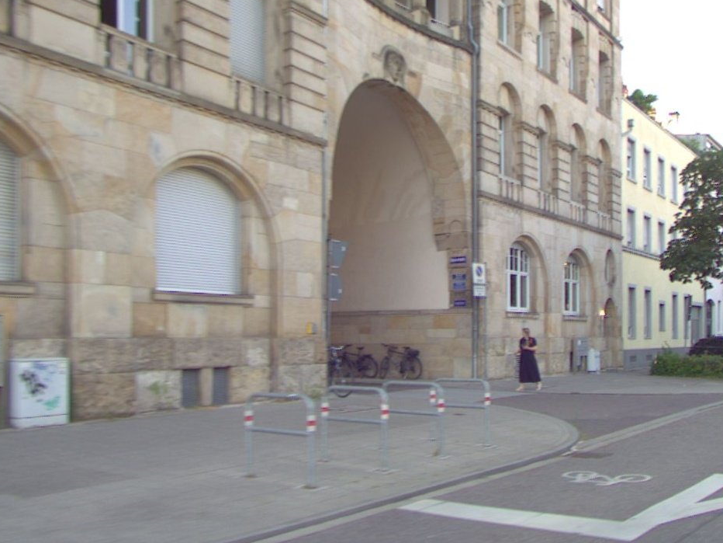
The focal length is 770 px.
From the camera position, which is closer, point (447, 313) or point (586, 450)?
point (586, 450)

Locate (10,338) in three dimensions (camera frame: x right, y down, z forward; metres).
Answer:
(-5.21, 0.96, 11.34)

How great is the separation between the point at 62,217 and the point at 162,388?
3.27 m

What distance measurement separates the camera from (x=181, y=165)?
14551 millimetres

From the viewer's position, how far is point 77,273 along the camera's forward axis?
1217cm

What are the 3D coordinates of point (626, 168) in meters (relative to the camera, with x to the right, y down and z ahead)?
(11.71, -4.33, 34.59)

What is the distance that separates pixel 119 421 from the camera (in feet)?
38.5

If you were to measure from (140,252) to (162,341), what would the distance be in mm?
1563

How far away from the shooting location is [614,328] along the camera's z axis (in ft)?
108

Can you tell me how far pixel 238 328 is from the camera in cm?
1512

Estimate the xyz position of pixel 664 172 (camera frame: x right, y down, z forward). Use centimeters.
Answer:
(1418, -443, 3663)

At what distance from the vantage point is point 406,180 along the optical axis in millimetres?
24408

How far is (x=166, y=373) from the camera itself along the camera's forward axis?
536 inches

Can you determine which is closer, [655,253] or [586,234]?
[586,234]

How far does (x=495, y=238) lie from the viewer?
23789 mm

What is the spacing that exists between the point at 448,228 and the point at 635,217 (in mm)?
16284

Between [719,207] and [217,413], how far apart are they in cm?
2247

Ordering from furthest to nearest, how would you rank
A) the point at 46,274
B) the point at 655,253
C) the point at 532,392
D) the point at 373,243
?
the point at 655,253, the point at 373,243, the point at 532,392, the point at 46,274

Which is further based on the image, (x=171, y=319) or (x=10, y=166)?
(x=171, y=319)

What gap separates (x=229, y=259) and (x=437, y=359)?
10002mm

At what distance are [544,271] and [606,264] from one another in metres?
5.71

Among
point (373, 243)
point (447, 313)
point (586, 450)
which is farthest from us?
point (373, 243)

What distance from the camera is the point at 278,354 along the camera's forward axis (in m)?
15.8
